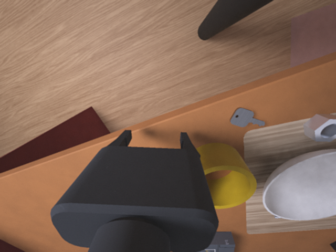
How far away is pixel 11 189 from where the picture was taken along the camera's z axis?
289 millimetres

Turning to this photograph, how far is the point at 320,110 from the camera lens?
0.167 meters

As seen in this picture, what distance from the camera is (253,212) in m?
0.278

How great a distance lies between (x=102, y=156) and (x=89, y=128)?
95.2 cm

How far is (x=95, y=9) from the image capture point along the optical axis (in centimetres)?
72.1

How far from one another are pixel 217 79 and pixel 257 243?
816mm

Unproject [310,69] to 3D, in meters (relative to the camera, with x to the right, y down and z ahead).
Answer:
(0.163, -0.065, 0.147)

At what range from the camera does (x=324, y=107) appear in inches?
6.48

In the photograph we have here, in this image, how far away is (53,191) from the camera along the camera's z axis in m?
0.282

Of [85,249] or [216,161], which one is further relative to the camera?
[85,249]

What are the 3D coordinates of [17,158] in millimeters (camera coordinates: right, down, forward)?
(-615, 132, 521)

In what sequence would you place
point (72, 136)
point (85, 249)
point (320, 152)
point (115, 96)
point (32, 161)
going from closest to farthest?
point (320, 152) < point (85, 249) < point (32, 161) < point (72, 136) < point (115, 96)

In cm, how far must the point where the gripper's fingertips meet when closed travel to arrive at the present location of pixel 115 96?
88.5

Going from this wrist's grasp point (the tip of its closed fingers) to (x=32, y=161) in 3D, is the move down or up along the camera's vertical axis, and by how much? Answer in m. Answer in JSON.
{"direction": "down", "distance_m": 0.141}

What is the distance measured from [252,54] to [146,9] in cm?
67.5

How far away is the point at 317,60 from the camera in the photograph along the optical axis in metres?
0.158

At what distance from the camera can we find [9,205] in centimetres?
32.2

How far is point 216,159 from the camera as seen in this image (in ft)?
0.550

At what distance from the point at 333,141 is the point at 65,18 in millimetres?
1205

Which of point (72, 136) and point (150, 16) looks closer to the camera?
point (150, 16)

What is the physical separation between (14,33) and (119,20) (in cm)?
68.0

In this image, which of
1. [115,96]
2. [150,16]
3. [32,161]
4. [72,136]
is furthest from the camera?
[115,96]

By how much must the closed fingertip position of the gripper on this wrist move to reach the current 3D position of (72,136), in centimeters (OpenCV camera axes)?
(-55.9, 5.2, 59.2)

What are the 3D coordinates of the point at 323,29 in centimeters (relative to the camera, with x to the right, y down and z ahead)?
(69.1, -42.7, 56.7)

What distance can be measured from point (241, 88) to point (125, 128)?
19.0 centimetres

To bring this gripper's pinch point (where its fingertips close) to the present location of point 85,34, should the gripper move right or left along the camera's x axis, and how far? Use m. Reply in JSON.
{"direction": "left", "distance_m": 0.488}

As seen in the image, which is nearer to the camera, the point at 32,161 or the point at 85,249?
the point at 85,249
